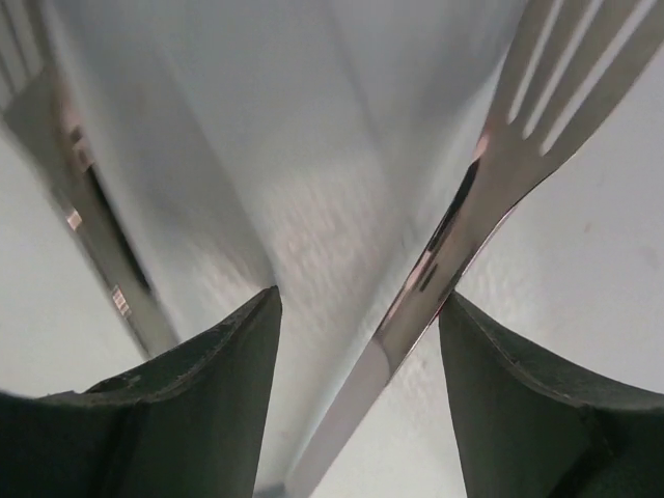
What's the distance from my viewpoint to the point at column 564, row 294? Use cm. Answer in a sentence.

The camera sees the point at column 564, row 294 at a depth of 17.9 centimeters.

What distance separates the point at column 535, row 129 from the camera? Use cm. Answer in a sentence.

Relative to the camera, the point at column 535, row 129 sits at a depth of 13.2 centimeters.

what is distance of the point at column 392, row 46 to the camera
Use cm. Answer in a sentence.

From the lens, the point at column 392, row 46 is about 11.3 centimeters away.

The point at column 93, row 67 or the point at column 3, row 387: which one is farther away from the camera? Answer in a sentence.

Of the point at column 93, row 67 and the point at column 3, row 387, the one farther from the camera is the point at column 3, row 387.

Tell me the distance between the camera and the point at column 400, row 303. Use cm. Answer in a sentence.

The point at column 400, row 303 has a depth from the camera of 16.9 centimeters.

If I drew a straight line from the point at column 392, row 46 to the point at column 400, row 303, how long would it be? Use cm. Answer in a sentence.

Taking depth into account, the point at column 392, row 46 and the point at column 400, row 303 are 9.2 centimeters apart.

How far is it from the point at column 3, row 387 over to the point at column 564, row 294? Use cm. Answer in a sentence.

The direct distance between the point at column 3, row 387 and the point at column 564, row 294 works out to 21.8 centimeters.

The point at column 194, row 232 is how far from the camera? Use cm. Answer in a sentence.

The picture puts the point at column 194, row 232 at a depth of 13.9 centimeters.

